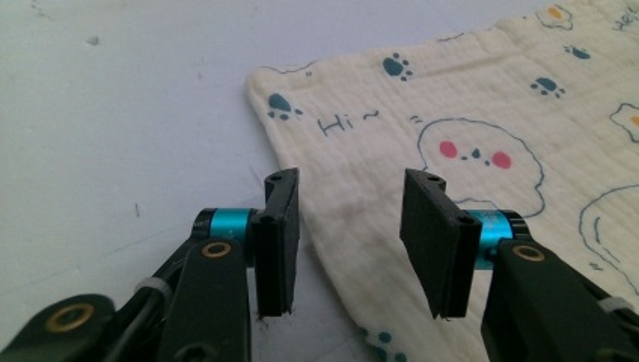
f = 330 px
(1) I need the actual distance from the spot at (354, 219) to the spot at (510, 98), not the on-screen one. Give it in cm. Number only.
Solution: 11.2
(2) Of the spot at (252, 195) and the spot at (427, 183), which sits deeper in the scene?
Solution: spot at (252, 195)
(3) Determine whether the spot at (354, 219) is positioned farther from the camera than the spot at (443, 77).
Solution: nope
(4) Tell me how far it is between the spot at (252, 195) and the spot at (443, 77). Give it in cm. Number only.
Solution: 11.8
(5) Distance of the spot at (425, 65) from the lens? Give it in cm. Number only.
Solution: 17.5
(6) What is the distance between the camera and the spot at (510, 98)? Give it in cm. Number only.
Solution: 16.7
